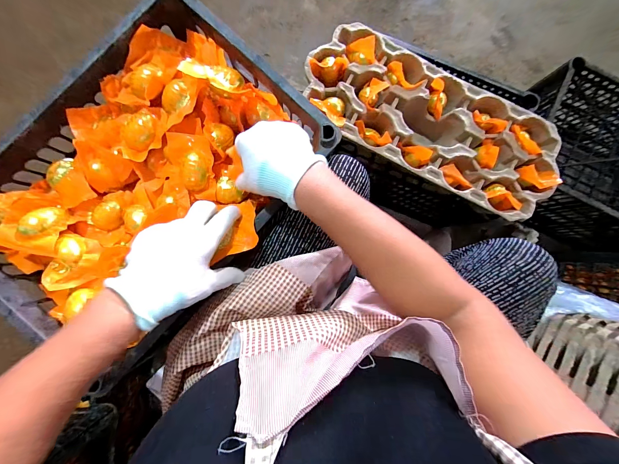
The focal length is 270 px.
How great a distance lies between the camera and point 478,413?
0.200m

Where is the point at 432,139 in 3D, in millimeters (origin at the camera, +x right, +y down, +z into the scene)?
(269, -203, 594)

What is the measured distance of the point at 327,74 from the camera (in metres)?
0.526

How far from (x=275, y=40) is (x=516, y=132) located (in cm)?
73.3

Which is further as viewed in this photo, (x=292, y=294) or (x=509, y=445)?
(x=292, y=294)

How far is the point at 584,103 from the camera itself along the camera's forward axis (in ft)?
2.241

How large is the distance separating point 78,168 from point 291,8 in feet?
2.704

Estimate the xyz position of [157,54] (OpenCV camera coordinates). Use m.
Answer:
(-0.214, -0.252, 0.383)

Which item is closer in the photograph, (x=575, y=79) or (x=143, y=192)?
(x=143, y=192)

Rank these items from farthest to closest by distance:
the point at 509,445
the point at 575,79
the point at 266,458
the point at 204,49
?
the point at 575,79 → the point at 204,49 → the point at 509,445 → the point at 266,458

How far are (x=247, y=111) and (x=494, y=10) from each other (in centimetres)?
99.4

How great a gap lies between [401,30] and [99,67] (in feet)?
2.782

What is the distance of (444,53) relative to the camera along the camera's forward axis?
0.899 metres

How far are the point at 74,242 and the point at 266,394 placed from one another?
362 mm

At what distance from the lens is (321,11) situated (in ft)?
2.844

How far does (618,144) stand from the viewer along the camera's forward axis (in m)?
0.690

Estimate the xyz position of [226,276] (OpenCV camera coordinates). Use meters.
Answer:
(-0.099, 0.053, 0.322)

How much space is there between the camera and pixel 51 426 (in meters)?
0.218

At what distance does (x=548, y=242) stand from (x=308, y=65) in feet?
2.920

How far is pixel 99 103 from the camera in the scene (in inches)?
15.14

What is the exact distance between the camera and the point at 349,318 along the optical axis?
0.289 metres

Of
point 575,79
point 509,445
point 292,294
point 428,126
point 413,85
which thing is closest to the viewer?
point 509,445
